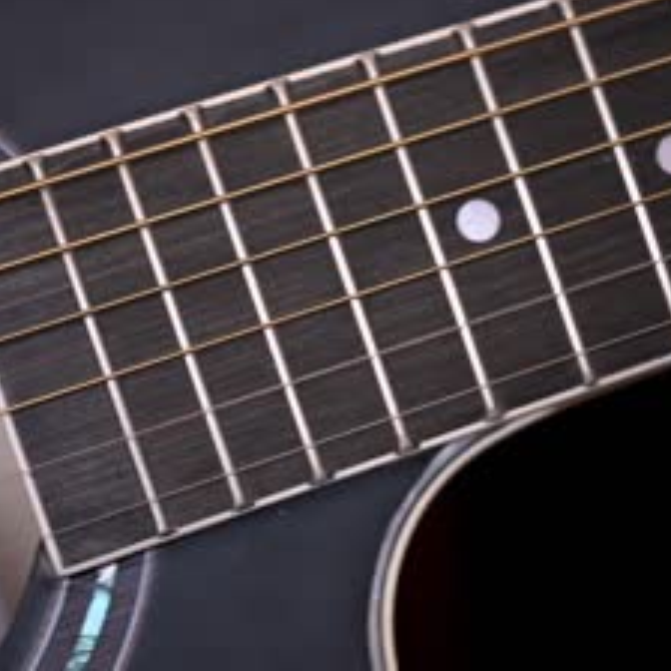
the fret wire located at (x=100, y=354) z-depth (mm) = 333
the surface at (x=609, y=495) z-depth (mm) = 374
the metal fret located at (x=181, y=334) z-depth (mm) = 334
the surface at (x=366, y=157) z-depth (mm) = 335
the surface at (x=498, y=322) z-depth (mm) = 336
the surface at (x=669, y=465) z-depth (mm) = 375
